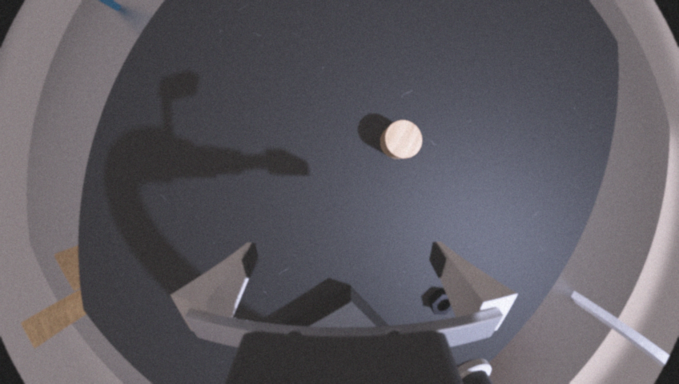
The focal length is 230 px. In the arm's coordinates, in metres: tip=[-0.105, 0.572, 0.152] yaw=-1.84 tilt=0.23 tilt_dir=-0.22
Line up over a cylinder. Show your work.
Cylinder: pixel (401, 140)
Spot straight below the gripper: (345, 210)
Error right in the image ≈ 0.057 m
Error up in the image ≈ 0.077 m
Image right, in the arm's axes = (cos(yaw), sin(yaw)) = (cos(-1.84), sin(-1.84)) = (-0.266, -0.964)
Image up, in the arm's axes = (-sin(yaw), cos(yaw)) = (0.964, -0.266)
Move = error right × image right + error up × image up = 0.057 × (-0.266, -0.964) + 0.077 × (0.964, -0.266) = (0.059, -0.075) m
Target = tip + move = (-0.105, 0.572) + (0.059, -0.075) = (-0.046, 0.497) m
Distance to move = √(0.059² + (-0.075)²) = 0.095 m
Already lined up (within 0.02 m)? 0.095 ≥ 0.02, so no
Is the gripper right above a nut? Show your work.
Nut: pixel (442, 306)
Spot straight below the gripper: (345, 210)
Error right in the image ≈ 0.135 m
Error up in the image ≈ -0.137 m
Image right, in the arm's axes = (cos(yaw), sin(yaw)) = (cos(-1.84), sin(-1.84)) = (-0.266, -0.964)
Image up, in the arm's axes = (-sin(yaw), cos(yaw)) = (0.964, -0.266)
Move = error right × image right + error up × image up = 0.135 × (-0.266, -0.964) + (-0.137) × (0.964, -0.266) = (-0.168, -0.094) m
Target = tip + move = (-0.105, 0.572) + (-0.168, -0.094) = (-0.273, 0.478) m
Distance to move = √((-0.168)² + (-0.094)²) = 0.193 m
Lined up (within 0.02 m)? 0.193 ≥ 0.02, so no
